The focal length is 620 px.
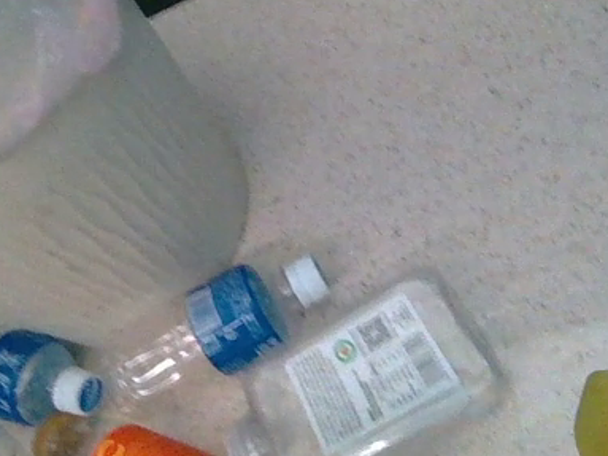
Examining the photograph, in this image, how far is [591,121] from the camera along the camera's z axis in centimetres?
43.5

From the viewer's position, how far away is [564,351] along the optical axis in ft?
1.253

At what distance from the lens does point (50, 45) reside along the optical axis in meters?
0.253

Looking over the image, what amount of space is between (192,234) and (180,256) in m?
0.018

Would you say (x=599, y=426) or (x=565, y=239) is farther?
(x=565, y=239)

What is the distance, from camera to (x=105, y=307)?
41.2 cm

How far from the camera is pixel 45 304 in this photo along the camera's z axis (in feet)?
1.253

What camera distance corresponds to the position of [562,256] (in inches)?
15.92

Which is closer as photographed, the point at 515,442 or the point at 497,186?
the point at 515,442

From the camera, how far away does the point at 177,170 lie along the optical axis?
400 mm

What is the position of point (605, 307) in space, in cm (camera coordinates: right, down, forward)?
(17.7, 4.6, 38.4)

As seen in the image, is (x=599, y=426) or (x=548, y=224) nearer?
(x=599, y=426)

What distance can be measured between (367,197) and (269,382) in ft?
0.527

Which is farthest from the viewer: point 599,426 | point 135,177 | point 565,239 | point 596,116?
point 596,116

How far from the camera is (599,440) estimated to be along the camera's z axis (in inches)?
3.74

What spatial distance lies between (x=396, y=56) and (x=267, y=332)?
26.0 centimetres

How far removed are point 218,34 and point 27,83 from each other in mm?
379

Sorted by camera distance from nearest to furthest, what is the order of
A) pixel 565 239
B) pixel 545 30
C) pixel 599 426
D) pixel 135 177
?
pixel 599 426, pixel 135 177, pixel 565 239, pixel 545 30

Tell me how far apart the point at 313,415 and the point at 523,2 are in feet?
1.176

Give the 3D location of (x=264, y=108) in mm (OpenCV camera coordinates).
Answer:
(-36, -105, 542)

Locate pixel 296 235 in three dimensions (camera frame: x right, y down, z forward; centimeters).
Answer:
(-0.7, 0.5, 47.7)

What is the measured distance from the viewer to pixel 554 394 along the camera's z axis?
37.4 cm

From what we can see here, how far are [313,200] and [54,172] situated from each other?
0.730 feet
